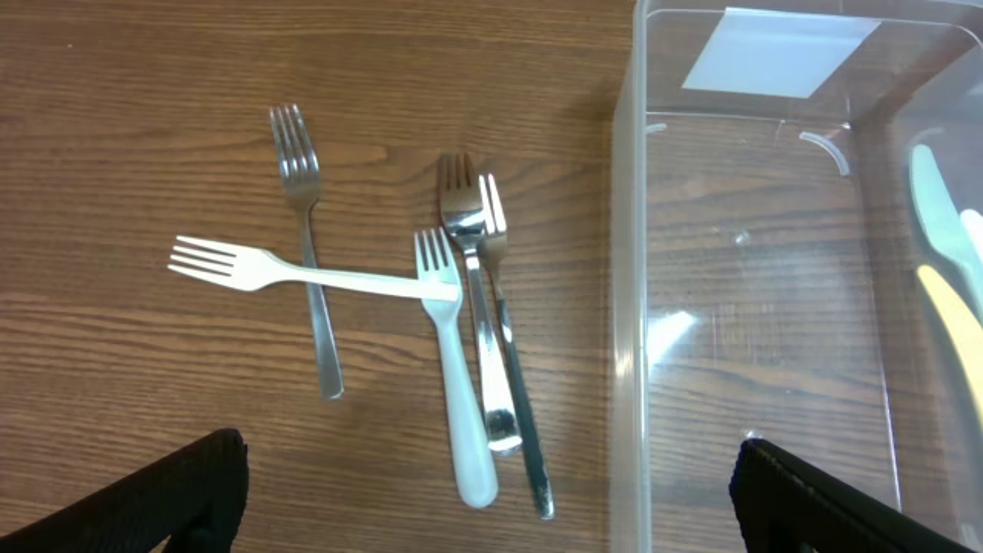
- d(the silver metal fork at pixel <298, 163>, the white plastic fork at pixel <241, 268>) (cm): 7.7
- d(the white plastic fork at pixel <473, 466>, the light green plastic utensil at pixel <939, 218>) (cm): 32.9
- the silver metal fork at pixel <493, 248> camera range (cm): 31.0
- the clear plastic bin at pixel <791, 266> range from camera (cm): 31.0
